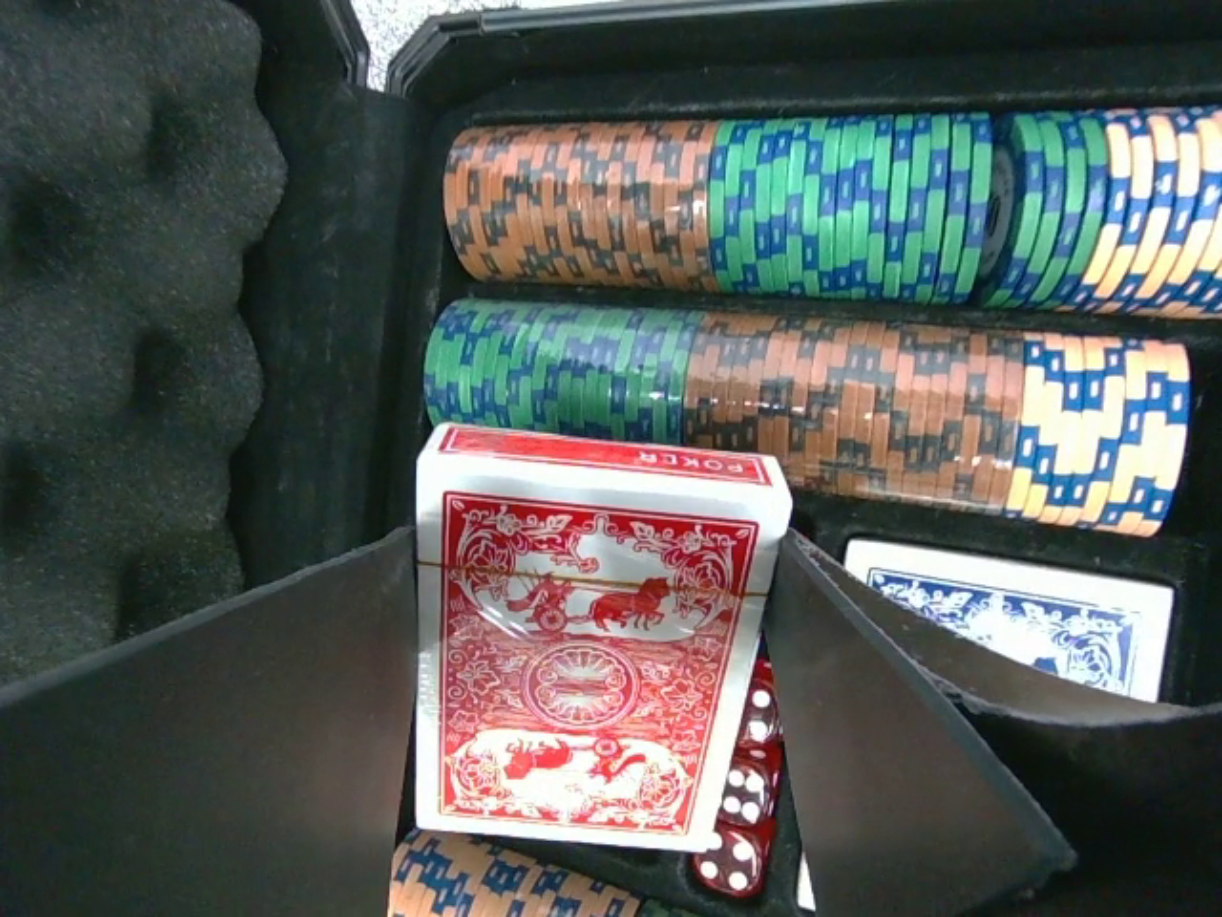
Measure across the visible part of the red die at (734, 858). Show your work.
Actual size ~ 1.9 cm
Edges: (692, 858), (766, 858)
Apparent size = 766 - 692 = 74 px
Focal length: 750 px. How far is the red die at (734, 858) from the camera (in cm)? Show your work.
Distance = focal length * actual size / apparent size = 750 * 1.9 / 74 = 19.3 cm
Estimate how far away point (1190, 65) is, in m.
0.141
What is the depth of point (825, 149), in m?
0.156
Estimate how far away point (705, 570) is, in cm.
13.3
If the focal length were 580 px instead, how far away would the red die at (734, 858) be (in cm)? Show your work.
Distance = focal length * actual size / apparent size = 580 * 1.9 / 74 = 14.9 cm
